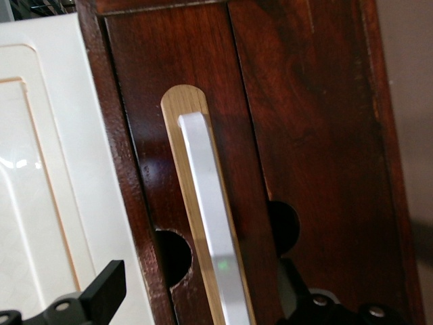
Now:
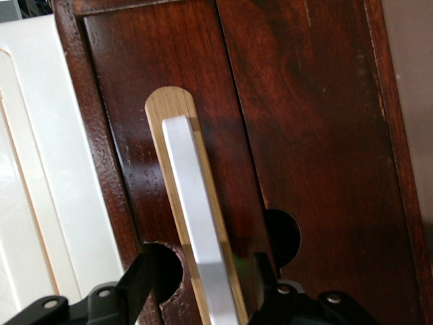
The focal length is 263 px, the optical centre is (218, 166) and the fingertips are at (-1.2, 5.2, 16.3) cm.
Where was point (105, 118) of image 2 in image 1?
[123, 113]
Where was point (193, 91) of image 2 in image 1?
[205, 89]
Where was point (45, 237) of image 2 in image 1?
[64, 222]
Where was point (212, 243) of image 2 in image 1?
[226, 238]
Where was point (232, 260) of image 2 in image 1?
[239, 249]
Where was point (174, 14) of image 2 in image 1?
[189, 18]
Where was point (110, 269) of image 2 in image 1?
[125, 252]
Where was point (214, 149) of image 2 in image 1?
[224, 144]
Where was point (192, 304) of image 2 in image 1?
[200, 288]
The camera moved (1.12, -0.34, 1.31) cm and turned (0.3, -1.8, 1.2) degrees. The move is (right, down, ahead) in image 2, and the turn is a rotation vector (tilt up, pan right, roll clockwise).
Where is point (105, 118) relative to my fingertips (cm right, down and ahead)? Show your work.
Match in image 1: (123, 113)
Lens distortion: small
Without the rotation = (123, 113) rotated by (-0.3, 1.8, -1.2) degrees = (131, 117)
Shift in x = 131 − 105 = 26 px
Pixels from centre = 131 − 218 = -87 px
Depth = (focal length × move right − pixels from centre × move ahead) / shift = (263 × 1.12 − (-87) × 1.31) / 26 = (294.56 − (-113.97)) / 26 = 408.53 / 26 = 15.7 cm
Right of the camera = (x − centre x) × depth / focal length = (105 − 218) × 15.7 / 263 = -6.7 cm
Down from the camera = (y − centre y) × depth / focal length = (118 − 166) × 15.7 / 263 = -2.9 cm
Offset = (right, down, depth) − fingertips = (-6.7, -2.9, 15.7) − (-1.2, 5.2, 16.3) = (-5.5, -8.1, -0.6) cm
Between the fingers? no
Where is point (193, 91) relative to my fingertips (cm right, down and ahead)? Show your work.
Match in image 1: (205, 89)
Lens distortion: small
Without the rotation = (205, 89) rotated by (-0.3, 1.8, -1.2) degrees = (212, 91)
Shift in x = 212 − 193 = 19 px
Pixels from centre = 212 − 218 = -6 px
Depth = (focal length × move right − pixels from centre × move ahead) / shift = (263 × 1.12 − (-6) × 1.31) / 19 = (294.56 − (-7.86)) / 19 = 302.42 / 19 = 15.9 cm
Right of the camera = (x − centre x) × depth / focal length = (193 − 218) × 15.9 / 263 = -1.5 cm
Down from the camera = (y − centre y) × depth / focal length = (91 − 166) × 15.9 / 263 = -4.5 cm
Offset = (right, down, depth) − fingertips = (-1.5, -4.5, 15.9) − (-1.2, 5.2, 16.3) = (-0.3, -9.7, -0.4) cm
Between the fingers? no
